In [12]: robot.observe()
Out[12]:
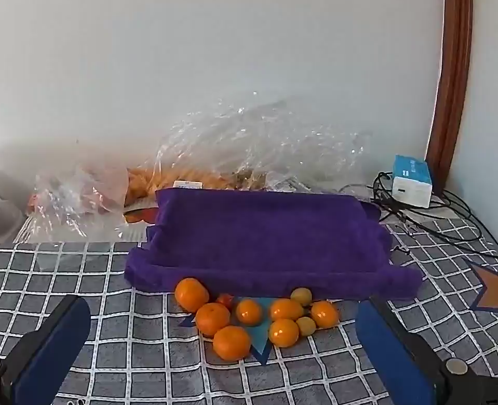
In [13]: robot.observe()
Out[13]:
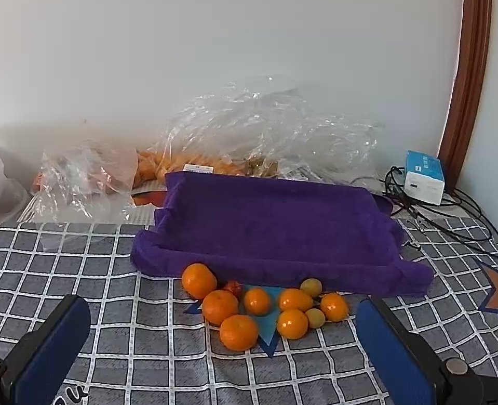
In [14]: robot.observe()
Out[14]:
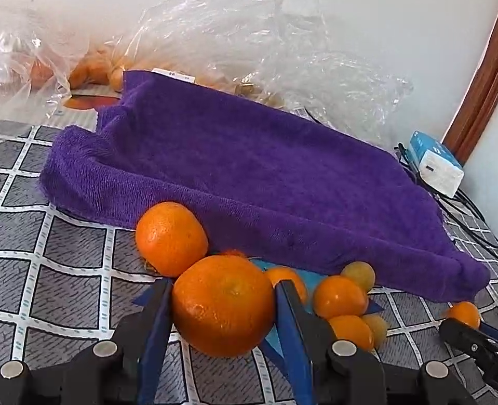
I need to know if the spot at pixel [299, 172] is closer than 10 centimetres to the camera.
No
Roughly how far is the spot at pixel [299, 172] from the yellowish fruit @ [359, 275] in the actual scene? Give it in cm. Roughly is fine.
15 centimetres
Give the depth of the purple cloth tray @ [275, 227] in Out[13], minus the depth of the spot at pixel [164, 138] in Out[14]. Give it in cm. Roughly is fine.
20 centimetres
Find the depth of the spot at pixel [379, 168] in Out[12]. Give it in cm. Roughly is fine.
76 centimetres
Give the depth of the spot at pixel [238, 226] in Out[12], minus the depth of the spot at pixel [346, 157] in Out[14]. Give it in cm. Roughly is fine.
13 centimetres
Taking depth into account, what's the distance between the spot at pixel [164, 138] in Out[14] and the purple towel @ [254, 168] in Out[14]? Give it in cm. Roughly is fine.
9 centimetres
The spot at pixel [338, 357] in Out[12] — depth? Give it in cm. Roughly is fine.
32 centimetres
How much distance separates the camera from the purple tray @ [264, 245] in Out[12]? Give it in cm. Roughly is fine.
49 centimetres
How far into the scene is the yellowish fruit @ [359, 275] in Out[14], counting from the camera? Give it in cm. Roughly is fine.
21 centimetres
